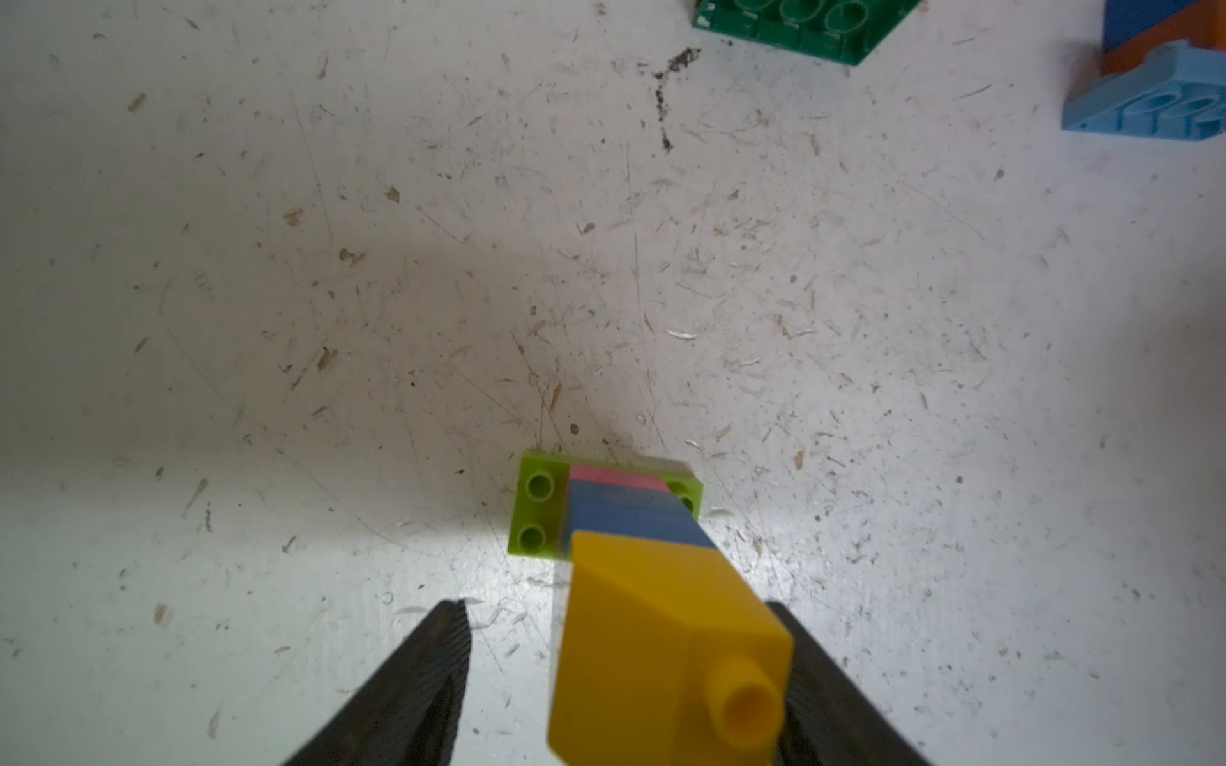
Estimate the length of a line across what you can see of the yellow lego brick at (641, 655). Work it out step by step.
True size ≈ 3.4 cm
Opposite edges: (561, 646), (788, 674)
Size in the image = √((788 - 561)² + (674 - 646)²) = 229 px
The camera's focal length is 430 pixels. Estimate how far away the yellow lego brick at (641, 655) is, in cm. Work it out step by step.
Depth = focal length × true size / size in the image = 430 × 3.4 / 229 = 6.4 cm
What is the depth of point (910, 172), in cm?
16.0
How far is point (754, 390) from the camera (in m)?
0.157
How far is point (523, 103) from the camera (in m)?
0.144
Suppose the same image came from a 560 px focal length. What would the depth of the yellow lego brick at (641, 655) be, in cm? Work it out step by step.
Depth = focal length × true size / size in the image = 560 × 3.4 / 229 = 8.3 cm
